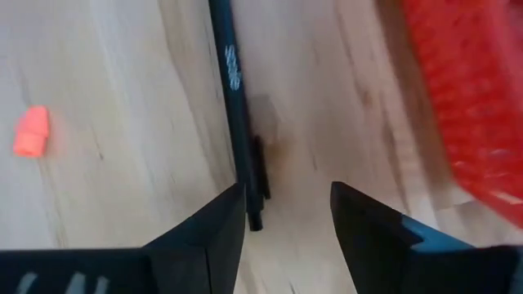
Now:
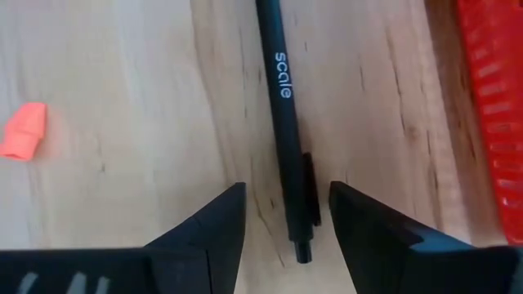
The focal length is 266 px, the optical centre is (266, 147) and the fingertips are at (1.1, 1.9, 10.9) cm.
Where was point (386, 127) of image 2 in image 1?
[341, 96]
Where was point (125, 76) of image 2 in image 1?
[111, 77]
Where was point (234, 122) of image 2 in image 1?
[208, 108]
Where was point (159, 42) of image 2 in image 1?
[137, 43]
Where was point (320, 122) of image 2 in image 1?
[280, 98]
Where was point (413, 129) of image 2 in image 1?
[367, 93]
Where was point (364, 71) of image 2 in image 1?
[316, 48]
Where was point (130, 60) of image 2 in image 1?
[114, 62]
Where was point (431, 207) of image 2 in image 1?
[389, 162]
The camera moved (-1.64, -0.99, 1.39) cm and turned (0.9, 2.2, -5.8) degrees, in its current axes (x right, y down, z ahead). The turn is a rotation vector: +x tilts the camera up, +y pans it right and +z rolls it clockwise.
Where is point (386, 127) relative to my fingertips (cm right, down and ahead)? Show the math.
Match in image 1: (341, 96)
Lens distortion: small
Without the rotation = (341, 96) rotated by (-0.9, -2.2, 5.8) degrees = (334, 108)
Shift in x = 334 - 386 = -52 px
Pixels from centre = 334 - 266 = 68 px
Depth = (focal length * move right - pixels from centre * move ahead) / shift = (266 * (-1.64) - 68 * 1.39) / (-52) = (-436.24 - 94.52) / (-52) = -530.76 / (-52) = 10.2 cm
Right of the camera = (x - centre x) * depth / focal length = (386 - 266) * 10.2 / 266 = 4.6 cm
Down from the camera = (y - centre y) * depth / focal length = (127 - 147) * 10.2 / 266 = -0.8 cm
Offset = (right, down, depth) - fingertips = (4.6, -0.8, 10.2) - (1.1, 1.9, 10.9) = (3.5, -2.7, -0.7) cm
Between the fingers? no
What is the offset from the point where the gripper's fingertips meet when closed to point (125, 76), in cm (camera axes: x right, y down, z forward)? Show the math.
Match in image 1: (111, 77)
Lens distortion: small
Without the rotation = (111, 77) rotated by (-0.9, -2.2, 5.8) degrees = (106, 64)
Shift in x = 106 - 125 = -19 px
Pixels from centre = 106 - 266 = -160 px
Depth = (focal length * move right - pixels from centre * move ahead) / shift = (266 * (-1.64) - (-160) * 1.39) / (-19) = (-436.24 - (-222.4)) / (-19) = -213.84 / (-19) = 11.3 cm
Right of the camera = (x - centre x) * depth / focal length = (125 - 266) * 11.3 / 266 = -6.0 cm
Down from the camera = (y - centre y) * depth / focal length = (76 - 147) * 11.3 / 266 = -3.0 cm
Offset = (right, down, depth) - fingertips = (-6.0, -3.0, 11.3) - (1.1, 1.9, 10.9) = (-7.1, -4.9, 0.4) cm
Between the fingers? no
